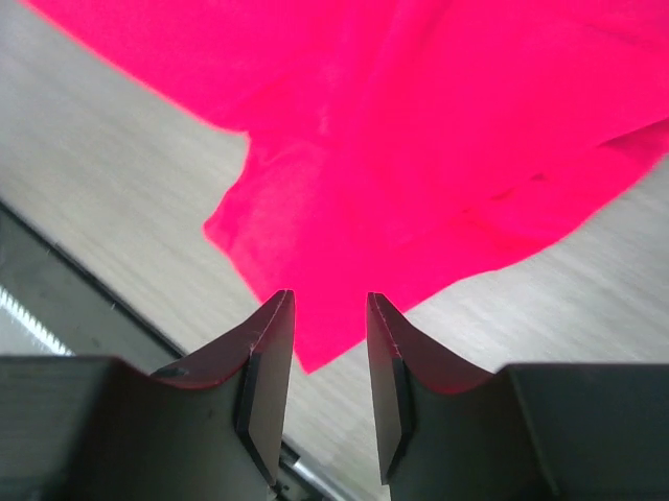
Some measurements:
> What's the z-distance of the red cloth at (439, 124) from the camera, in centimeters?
around 27.3 cm
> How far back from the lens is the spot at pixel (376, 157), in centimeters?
around 29.5 cm
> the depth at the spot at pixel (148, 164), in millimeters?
around 385 mm
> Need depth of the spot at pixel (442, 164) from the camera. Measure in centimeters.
around 27.9 cm
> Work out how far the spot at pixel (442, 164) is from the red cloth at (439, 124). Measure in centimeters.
around 2.6 cm
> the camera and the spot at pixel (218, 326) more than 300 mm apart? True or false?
true
